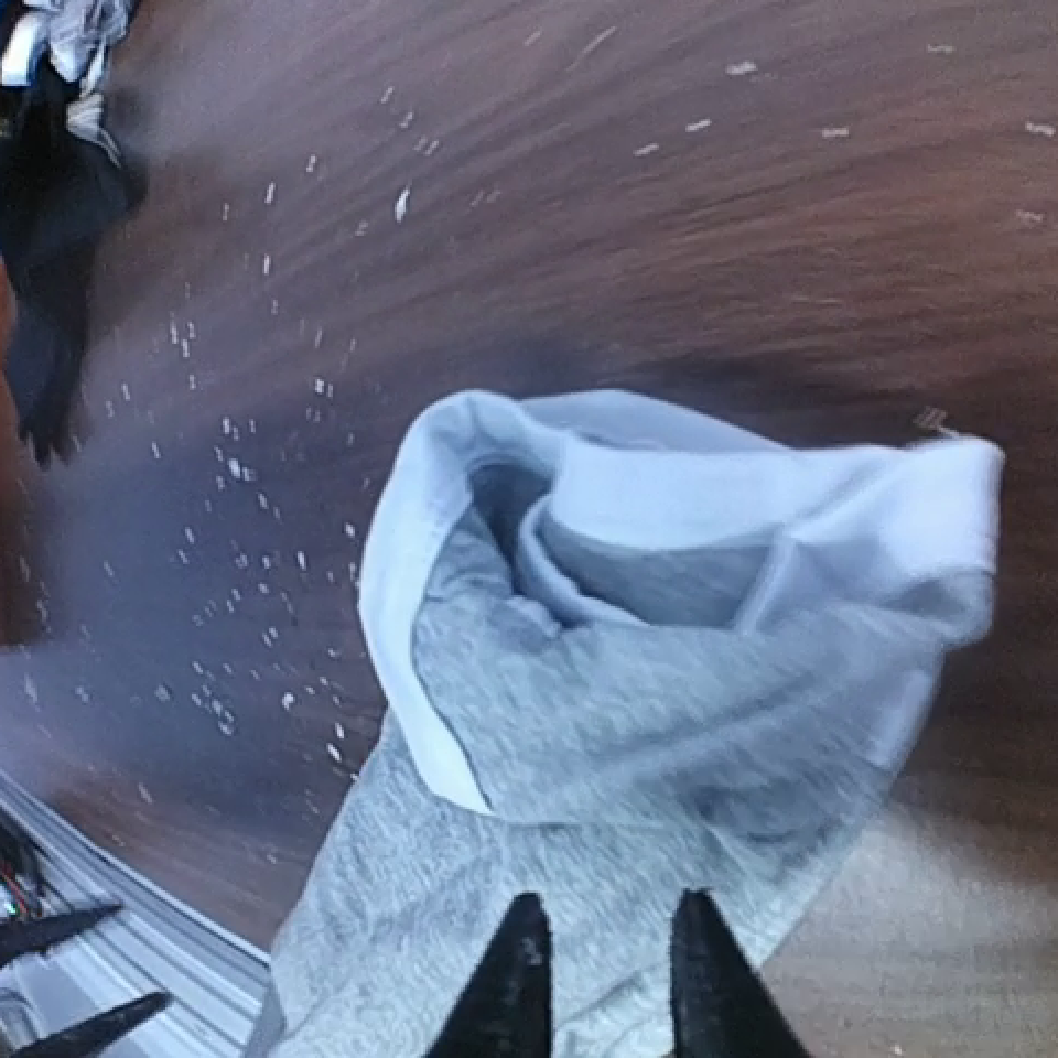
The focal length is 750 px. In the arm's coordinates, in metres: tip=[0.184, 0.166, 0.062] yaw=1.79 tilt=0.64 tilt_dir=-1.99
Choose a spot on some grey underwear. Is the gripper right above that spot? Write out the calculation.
Grey underwear: pixel (635, 728)
Going straight down, the gripper lands at: (703, 837)
Offset right in the picture ≈ -0.007 m
Offset up in the picture ≈ 0.022 m
Picture right, in the arm's axes = (cos(yaw), sin(yaw)) = (cos(1.79), sin(1.79)) = (-0.217, 0.976)
Picture up, in the arm's axes = (-sin(yaw), cos(yaw)) = (-0.976, -0.217)
Move = offset right × picture right + offset up × picture up = -0.007 × (-0.217, 0.976) + 0.022 × (-0.976, -0.217) = (-0.020, -0.012) m
Target = tip + move = (0.184, 0.166) + (-0.020, -0.012) = (0.164, 0.154) m
Distance to move = √((-0.020)² + (-0.012)²) = 0.023 m
Lined up (within 0.02 m)? 0.023 ≥ 0.02, so no
